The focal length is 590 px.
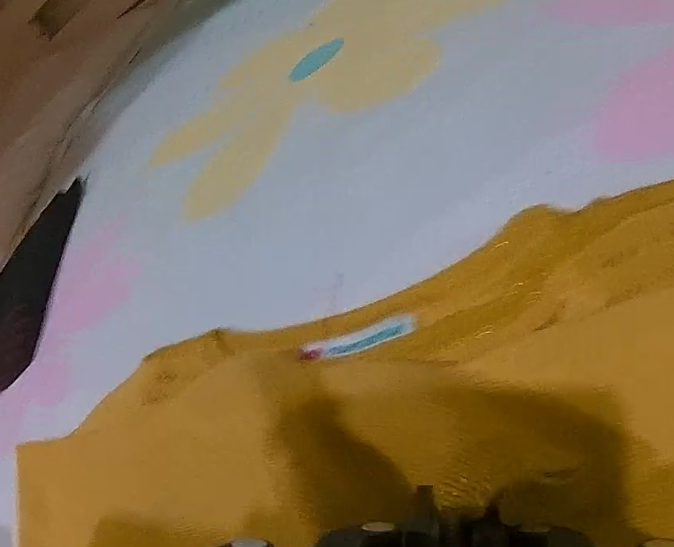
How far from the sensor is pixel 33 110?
0.840m

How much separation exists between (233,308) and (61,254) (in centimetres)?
33.7

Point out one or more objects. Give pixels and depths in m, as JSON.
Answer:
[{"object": "small white-and-blue label", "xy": [365, 340], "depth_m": 0.217}]

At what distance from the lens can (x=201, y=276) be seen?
335mm

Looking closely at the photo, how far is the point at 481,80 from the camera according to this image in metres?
0.280

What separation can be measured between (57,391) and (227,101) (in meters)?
0.259

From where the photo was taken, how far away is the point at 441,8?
0.355 meters

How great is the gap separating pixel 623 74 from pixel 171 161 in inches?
14.12

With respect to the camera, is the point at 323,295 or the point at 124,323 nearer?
the point at 323,295

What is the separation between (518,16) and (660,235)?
197 mm

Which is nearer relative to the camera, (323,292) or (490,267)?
(490,267)

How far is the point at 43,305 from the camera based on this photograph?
1.630 feet

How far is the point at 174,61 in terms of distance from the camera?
0.690 meters

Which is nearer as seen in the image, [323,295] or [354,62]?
[323,295]

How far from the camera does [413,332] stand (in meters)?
0.203

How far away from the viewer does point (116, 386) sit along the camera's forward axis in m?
0.333

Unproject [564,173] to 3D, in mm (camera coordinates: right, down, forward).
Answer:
(84, -40, 212)

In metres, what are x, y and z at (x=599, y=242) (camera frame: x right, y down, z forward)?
(0.077, -0.011, 0.166)
